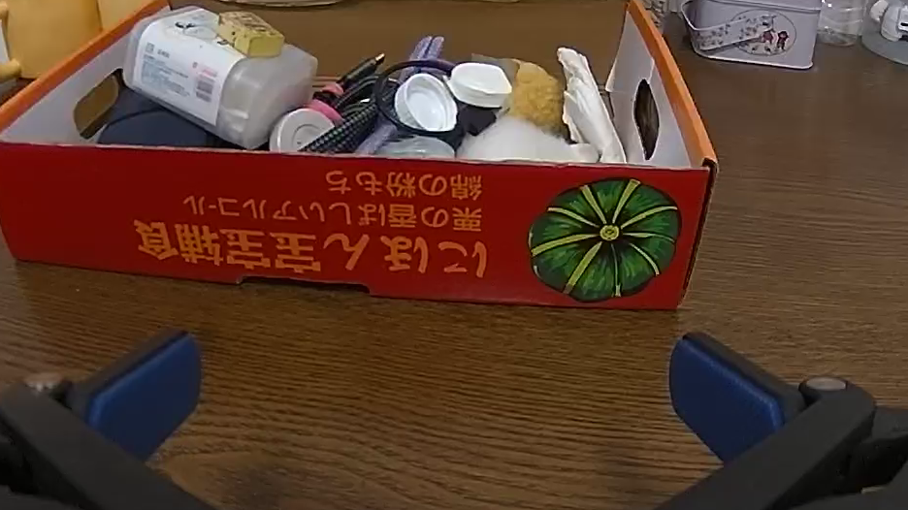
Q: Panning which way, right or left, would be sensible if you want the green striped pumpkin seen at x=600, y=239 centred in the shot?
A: Right.
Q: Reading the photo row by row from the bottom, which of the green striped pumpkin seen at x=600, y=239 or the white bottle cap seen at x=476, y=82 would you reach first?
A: The green striped pumpkin.
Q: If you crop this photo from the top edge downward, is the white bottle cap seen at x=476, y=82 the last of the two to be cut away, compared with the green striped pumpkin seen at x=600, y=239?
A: No.
